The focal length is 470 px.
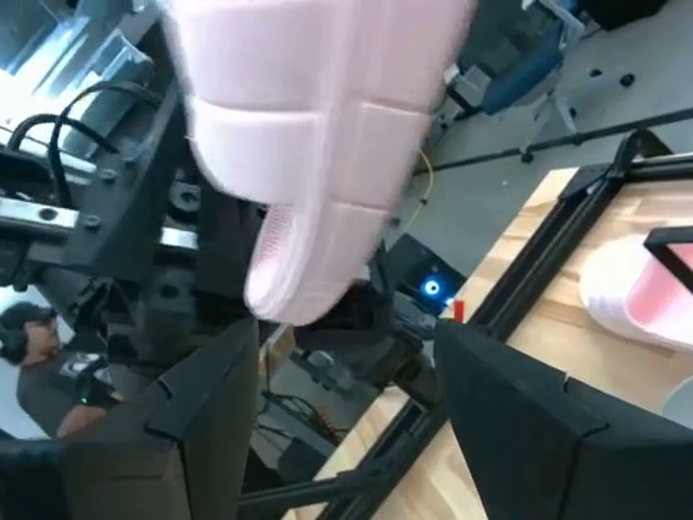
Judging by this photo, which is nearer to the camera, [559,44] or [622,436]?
[622,436]

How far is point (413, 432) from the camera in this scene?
0.614 meters

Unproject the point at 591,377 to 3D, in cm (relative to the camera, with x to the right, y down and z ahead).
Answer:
(24.2, 11.7, 48.2)

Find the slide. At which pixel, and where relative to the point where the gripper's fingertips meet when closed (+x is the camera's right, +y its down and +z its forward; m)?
[316,145], offset (-0.010, -0.044, -0.003)

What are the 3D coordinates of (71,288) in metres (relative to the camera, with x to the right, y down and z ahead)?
(-0.142, 0.015, 0.233)

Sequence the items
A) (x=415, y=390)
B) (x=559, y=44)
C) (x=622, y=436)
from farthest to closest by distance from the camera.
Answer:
(x=559, y=44), (x=415, y=390), (x=622, y=436)

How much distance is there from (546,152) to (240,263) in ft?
9.895

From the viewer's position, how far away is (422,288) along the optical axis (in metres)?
2.027

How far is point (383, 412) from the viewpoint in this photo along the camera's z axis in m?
0.733

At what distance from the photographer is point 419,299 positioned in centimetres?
201.4

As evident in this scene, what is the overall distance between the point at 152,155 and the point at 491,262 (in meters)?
0.692

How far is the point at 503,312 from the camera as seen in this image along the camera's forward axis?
63.8 centimetres

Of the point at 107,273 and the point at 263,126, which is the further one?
the point at 107,273

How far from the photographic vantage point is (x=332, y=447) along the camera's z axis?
1696mm

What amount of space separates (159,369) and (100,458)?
0.606 ft

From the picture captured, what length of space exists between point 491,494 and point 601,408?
1.06 inches

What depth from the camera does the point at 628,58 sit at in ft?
9.560

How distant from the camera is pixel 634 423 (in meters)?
0.065
